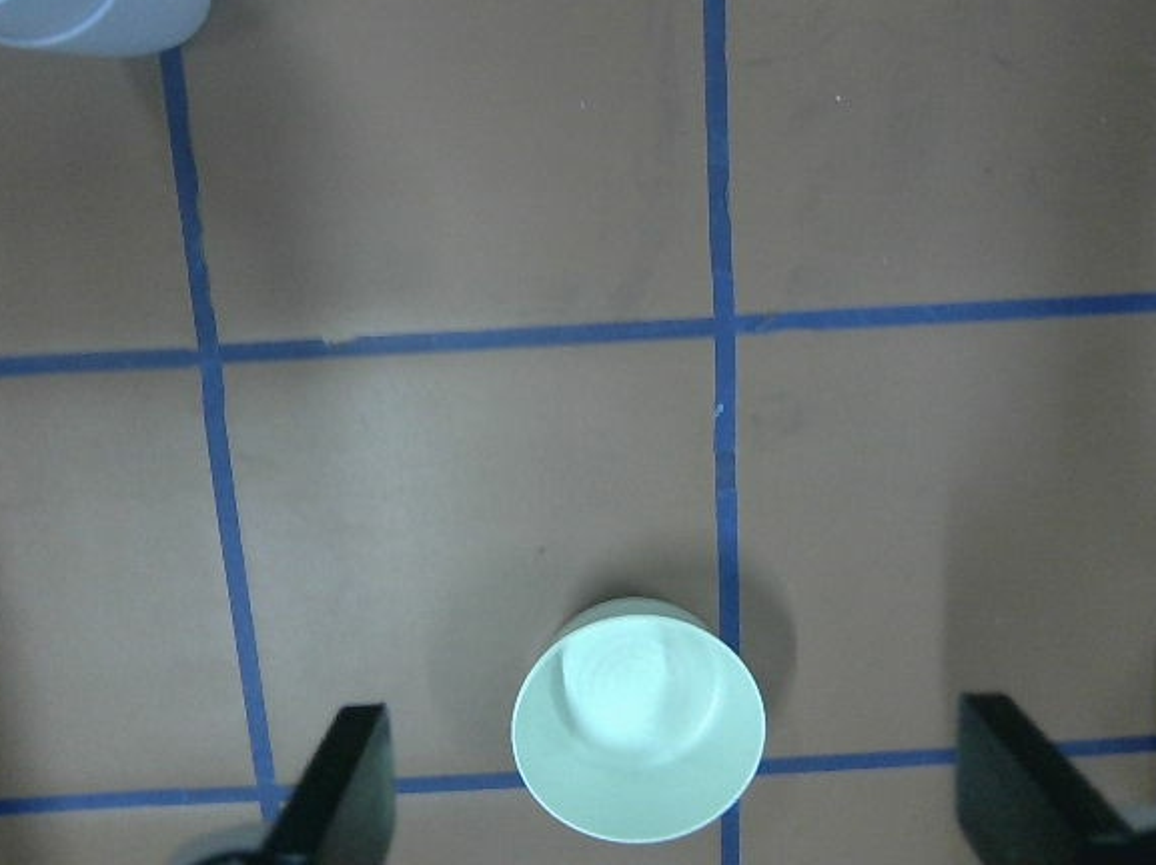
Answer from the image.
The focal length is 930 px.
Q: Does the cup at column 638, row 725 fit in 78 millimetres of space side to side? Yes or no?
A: no
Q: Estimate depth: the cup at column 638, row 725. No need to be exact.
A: The cup at column 638, row 725 sits 487 millimetres from the camera.
